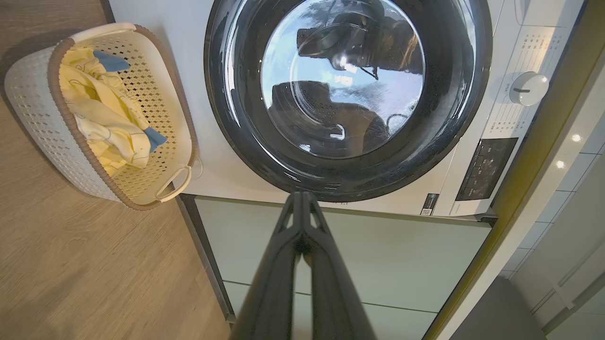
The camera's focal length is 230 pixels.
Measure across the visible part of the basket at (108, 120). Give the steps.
Real size ≈ 27.7 cm
Edges: (71, 36), (148, 208)
Size in pixels = √((148 − 71)² + (208 − 36)²) = 188 px
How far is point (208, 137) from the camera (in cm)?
54.2
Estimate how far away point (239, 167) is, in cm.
56.8
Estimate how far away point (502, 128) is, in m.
0.410
